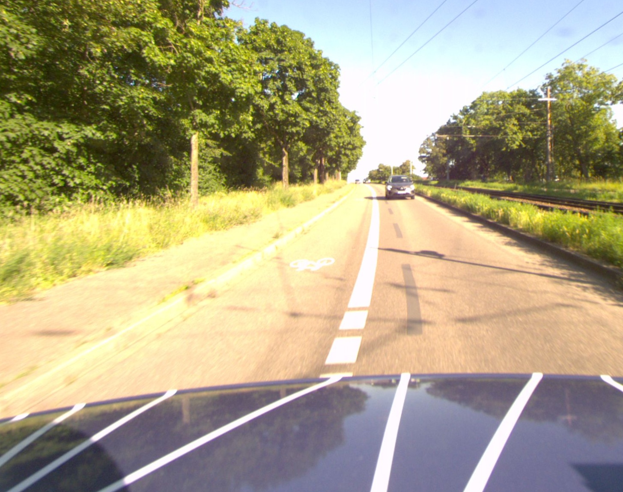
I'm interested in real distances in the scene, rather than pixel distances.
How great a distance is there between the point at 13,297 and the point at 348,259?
15.8ft

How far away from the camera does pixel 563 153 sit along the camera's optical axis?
43354 mm

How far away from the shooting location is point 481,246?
9.41 m

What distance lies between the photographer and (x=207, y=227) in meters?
11.2

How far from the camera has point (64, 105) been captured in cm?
1479

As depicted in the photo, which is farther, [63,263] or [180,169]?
[180,169]

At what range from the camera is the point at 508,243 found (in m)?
8.92

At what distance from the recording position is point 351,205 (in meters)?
22.6

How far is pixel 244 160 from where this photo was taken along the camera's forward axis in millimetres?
30780

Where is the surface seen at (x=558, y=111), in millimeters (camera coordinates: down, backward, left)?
(-14266, -36289, -27027)

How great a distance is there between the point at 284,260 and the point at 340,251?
1222 millimetres

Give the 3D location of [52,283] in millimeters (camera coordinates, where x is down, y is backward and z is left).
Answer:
(423, -6590, 3420)

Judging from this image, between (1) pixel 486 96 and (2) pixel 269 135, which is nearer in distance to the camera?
(2) pixel 269 135

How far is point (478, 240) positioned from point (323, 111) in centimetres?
1436

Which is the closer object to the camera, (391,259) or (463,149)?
(391,259)

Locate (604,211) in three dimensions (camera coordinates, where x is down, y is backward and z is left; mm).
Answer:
(-1360, -15824, -13813)

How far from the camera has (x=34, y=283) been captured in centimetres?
657

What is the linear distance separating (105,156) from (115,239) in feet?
23.5

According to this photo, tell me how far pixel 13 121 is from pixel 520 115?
43.0m

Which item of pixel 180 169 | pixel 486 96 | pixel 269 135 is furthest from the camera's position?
pixel 486 96

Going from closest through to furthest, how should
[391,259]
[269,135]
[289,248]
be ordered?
1. [391,259]
2. [289,248]
3. [269,135]

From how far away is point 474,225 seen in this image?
40.9 ft

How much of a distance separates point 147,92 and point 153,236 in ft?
24.7
